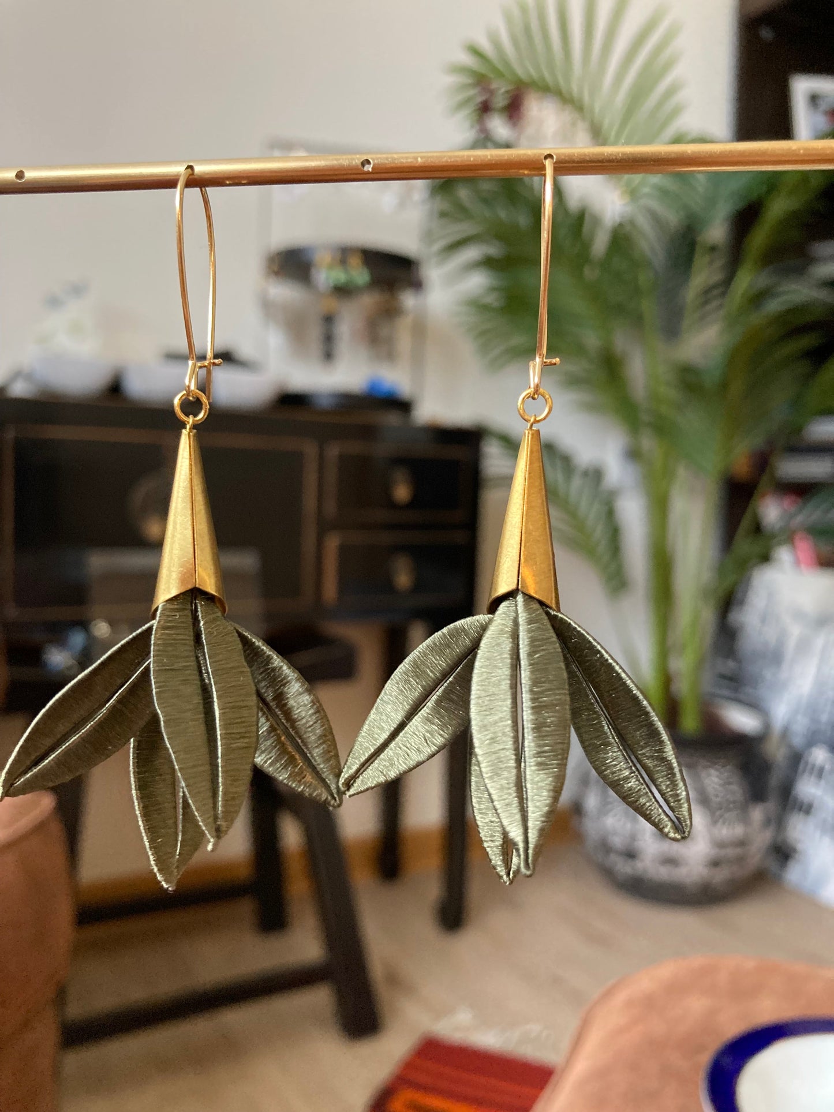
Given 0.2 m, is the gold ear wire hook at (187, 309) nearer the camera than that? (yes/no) yes
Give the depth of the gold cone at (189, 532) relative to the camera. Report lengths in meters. approx. 0.152 m
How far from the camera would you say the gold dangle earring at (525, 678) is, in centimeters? approx. 13.5 cm
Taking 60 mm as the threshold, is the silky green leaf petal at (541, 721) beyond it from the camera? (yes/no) yes
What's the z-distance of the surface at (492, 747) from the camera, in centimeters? approx. 13.2 cm
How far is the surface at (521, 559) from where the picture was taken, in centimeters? approx. 14.5 cm
